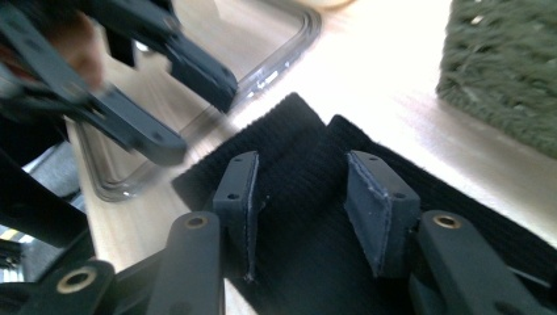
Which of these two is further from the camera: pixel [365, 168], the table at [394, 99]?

the table at [394, 99]

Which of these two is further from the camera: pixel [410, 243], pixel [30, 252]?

pixel [30, 252]

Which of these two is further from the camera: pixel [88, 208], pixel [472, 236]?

pixel [88, 208]

